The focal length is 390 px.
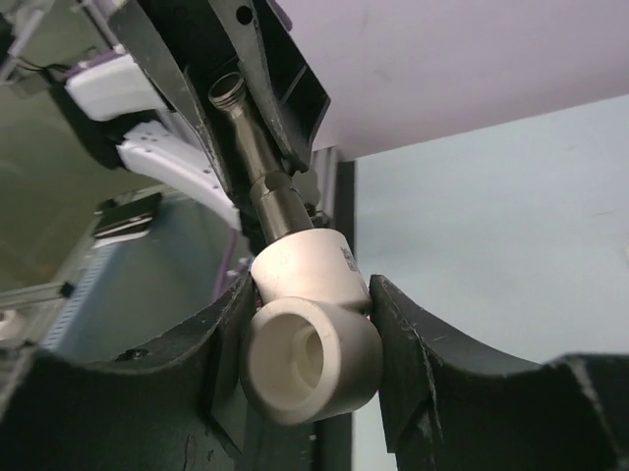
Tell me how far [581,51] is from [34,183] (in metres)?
1.654

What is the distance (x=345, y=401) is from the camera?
104 millimetres

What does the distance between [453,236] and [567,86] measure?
37.2cm

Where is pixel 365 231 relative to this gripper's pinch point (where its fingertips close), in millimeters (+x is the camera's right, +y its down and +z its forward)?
(70, -27, 424)

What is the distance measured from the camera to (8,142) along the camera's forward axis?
51.30 inches

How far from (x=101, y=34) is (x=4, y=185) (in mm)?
1124

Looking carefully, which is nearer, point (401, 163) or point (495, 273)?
point (495, 273)

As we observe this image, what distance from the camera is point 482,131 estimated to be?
64.2 centimetres

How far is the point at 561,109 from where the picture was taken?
2.013 ft

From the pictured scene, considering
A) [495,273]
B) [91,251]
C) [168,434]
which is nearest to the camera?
[168,434]

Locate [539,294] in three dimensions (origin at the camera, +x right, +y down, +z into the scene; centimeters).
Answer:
(23.9, 6.2, 41.4)

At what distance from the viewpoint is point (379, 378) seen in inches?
4.52

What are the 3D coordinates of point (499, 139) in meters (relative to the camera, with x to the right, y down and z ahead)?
(0.290, -0.157, 0.612)

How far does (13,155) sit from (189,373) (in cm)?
166.3

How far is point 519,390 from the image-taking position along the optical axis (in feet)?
0.143

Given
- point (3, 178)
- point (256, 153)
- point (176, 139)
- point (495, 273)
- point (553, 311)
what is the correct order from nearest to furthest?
point (256, 153), point (553, 311), point (495, 273), point (176, 139), point (3, 178)

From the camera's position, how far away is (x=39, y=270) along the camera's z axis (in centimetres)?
151.6

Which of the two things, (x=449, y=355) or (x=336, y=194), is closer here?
(x=449, y=355)

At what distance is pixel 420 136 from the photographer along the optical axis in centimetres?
72.7

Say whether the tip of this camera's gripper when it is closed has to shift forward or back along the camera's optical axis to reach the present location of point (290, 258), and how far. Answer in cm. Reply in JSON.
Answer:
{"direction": "back", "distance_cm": 2.4}

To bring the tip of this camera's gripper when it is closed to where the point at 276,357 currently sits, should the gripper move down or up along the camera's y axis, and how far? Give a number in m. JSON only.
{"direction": "down", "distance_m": 0.018}

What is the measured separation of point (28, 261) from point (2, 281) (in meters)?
0.115

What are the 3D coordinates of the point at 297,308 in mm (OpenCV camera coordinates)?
(-6, 19, 105)

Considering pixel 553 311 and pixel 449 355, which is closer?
pixel 449 355

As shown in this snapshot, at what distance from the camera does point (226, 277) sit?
0.597m

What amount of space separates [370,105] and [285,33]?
1.665 ft

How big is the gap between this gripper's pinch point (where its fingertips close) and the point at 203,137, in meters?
0.090
